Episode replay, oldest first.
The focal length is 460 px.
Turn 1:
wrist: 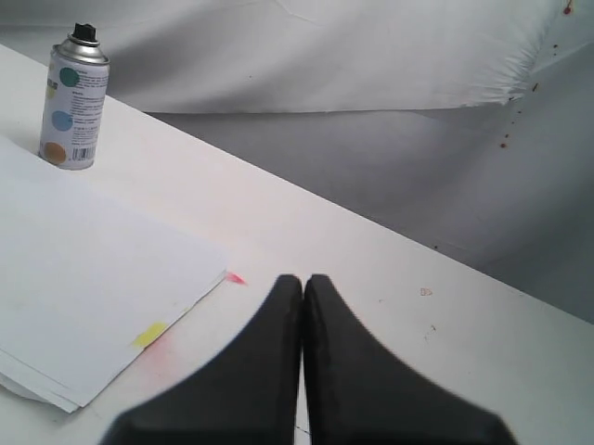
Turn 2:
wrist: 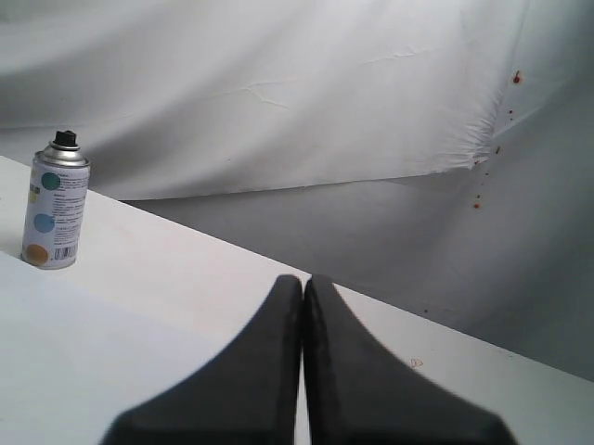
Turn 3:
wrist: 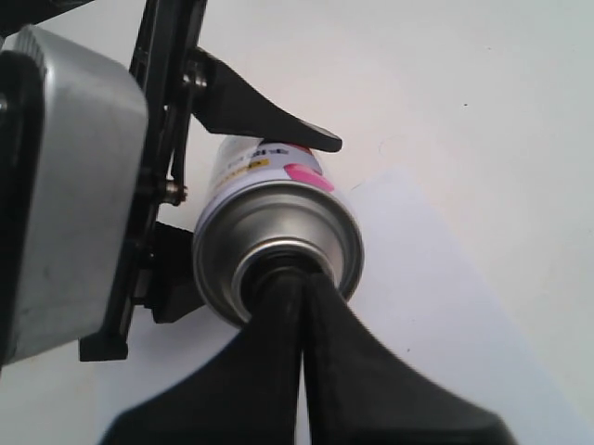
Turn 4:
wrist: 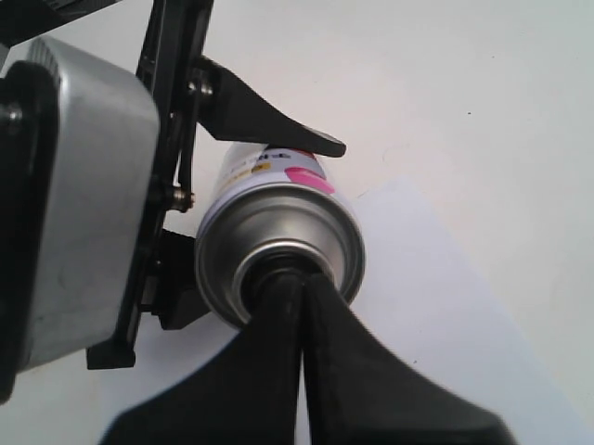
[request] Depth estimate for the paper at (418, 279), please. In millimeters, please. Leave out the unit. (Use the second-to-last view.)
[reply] 259
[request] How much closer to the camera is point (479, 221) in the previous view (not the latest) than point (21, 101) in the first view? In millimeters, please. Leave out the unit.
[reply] 378
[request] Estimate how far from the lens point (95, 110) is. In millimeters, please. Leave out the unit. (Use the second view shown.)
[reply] 1071
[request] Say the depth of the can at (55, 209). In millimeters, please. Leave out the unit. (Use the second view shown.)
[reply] 509
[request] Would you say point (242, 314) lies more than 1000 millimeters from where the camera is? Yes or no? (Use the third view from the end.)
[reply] No.
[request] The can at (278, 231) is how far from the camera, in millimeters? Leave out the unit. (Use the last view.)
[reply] 143
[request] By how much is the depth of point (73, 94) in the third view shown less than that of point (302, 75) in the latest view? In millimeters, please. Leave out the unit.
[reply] 335
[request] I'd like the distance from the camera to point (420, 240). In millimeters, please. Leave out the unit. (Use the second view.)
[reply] 946
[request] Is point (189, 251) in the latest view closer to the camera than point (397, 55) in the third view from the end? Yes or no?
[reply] Yes.
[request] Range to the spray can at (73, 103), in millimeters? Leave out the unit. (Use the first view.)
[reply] 491
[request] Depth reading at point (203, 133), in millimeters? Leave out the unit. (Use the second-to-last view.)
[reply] 411
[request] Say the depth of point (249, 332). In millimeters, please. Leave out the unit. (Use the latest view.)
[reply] 86
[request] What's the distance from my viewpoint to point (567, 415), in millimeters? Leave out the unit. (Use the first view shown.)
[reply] 458
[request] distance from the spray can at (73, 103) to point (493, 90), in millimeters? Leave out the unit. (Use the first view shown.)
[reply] 690
